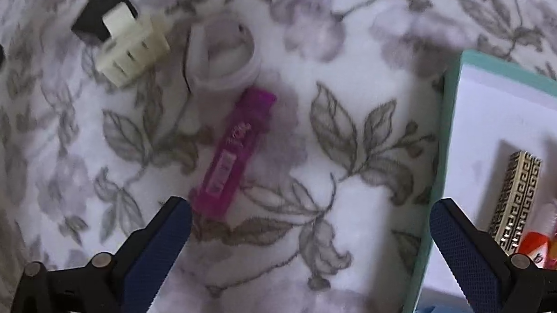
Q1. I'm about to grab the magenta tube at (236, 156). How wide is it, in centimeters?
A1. 2.0 centimeters

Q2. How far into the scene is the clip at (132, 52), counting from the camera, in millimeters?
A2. 167 millimeters

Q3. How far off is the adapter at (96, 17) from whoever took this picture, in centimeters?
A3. 17.5 centimeters

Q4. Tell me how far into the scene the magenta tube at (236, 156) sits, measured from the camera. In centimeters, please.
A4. 15.5 centimeters

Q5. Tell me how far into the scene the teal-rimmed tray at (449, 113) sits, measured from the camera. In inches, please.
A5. 5.8 inches

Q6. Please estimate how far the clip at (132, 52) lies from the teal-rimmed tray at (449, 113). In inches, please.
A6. 8.0 inches

